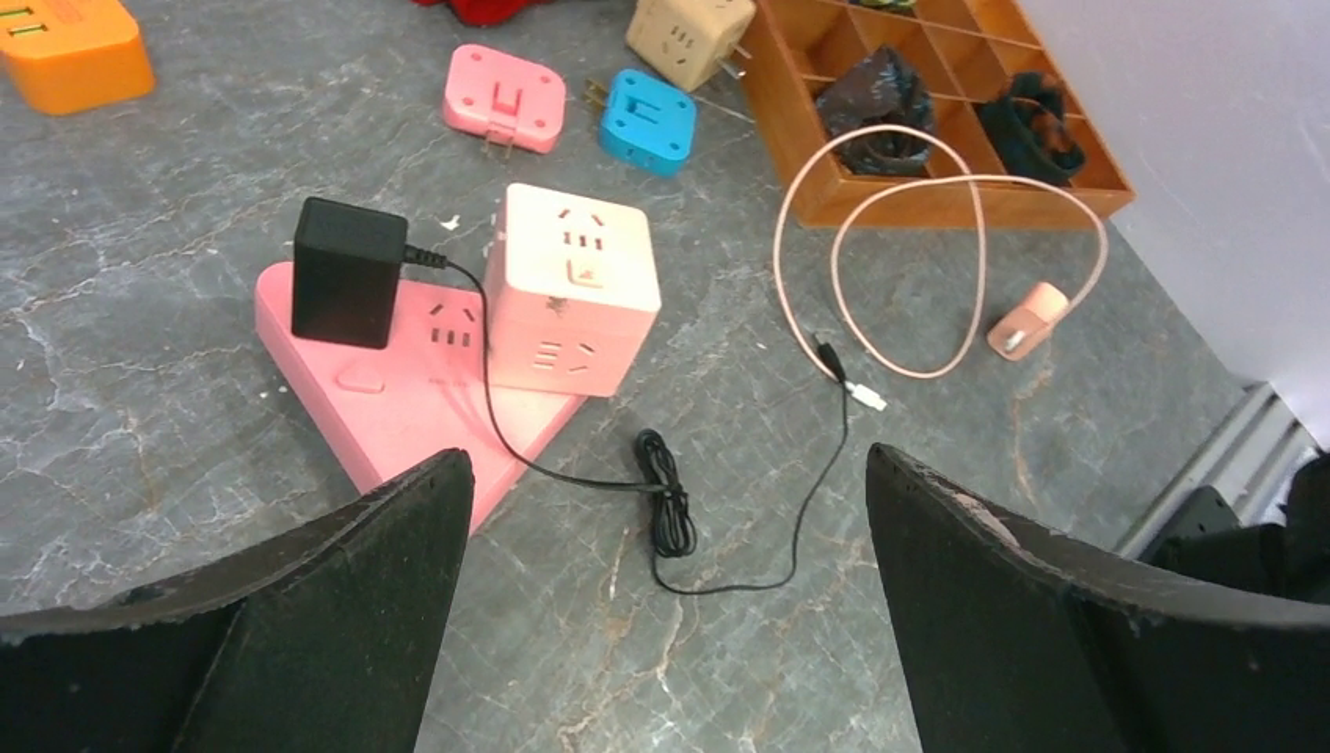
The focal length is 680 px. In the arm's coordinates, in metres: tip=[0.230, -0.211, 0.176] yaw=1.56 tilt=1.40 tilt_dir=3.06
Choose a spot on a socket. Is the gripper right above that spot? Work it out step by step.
Socket: pixel (570, 270)
Where the gripper would land: (514, 601)
Error right in the image ~ -0.009 m (measured parallel to the ground, though from here the point appears right of the landing spot)
Error up in the image ~ 0.100 m
Image right, in the arm's axes = (cos(yaw), sin(yaw)) = (cos(1.56), sin(1.56)) = (0.011, 1.000)
Image up, in the arm's axes = (-sin(yaw), cos(yaw)) = (-1.000, 0.011)
Move = error right * image right + error up * image up = -0.009 * (0.011, 1.000) + 0.100 * (-1.000, 0.011) = (-0.100, -0.008) m
Target = tip + move = (0.230, -0.211) + (-0.100, -0.008) = (0.130, -0.219) m
Length of the move = sqrt((-0.100)**2 + (-0.008)**2) = 0.100 m
Lined up (within 0.02 m)? 0.100 >= 0.02, so no
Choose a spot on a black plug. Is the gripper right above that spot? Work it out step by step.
Black plug: pixel (348, 242)
Where the gripper would land: (514, 601)
Error right in the image ~ -0.084 m
Error up in the image ~ 0.098 m
Image right, in the arm's axes = (cos(yaw), sin(yaw)) = (cos(1.56), sin(1.56)) = (0.011, 1.000)
Image up, in the arm's axes = (-sin(yaw), cos(yaw)) = (-1.000, 0.011)
Move = error right * image right + error up * image up = -0.084 * (0.011, 1.000) + 0.098 * (-1.000, 0.011) = (-0.099, -0.083) m
Target = tip + move = (0.230, -0.211) + (-0.099, -0.083) = (0.131, -0.294) m
Length of the move = sqrt((-0.099)**2 + (-0.083)**2) = 0.129 m
Lined up (within 0.02 m)? 0.129 >= 0.02, so no
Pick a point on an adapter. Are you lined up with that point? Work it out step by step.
Adapter: pixel (71, 43)
Where the gripper would land: (514, 601)
Error right in the image ~ -0.210 m
Error up in the image ~ 0.201 m
Image right, in the arm's axes = (cos(yaw), sin(yaw)) = (cos(1.56), sin(1.56)) = (0.011, 1.000)
Image up, in the arm's axes = (-sin(yaw), cos(yaw)) = (-1.000, 0.011)
Move = error right * image right + error up * image up = -0.210 * (0.011, 1.000) + 0.201 * (-1.000, 0.011) = (-0.203, -0.208) m
Target = tip + move = (0.230, -0.211) + (-0.203, -0.208) = (0.027, -0.419) m
Length of the move = sqrt((-0.203)**2 + (-0.208)**2) = 0.291 m
Lined up (within 0.02 m)? 0.291 >= 0.02, so no
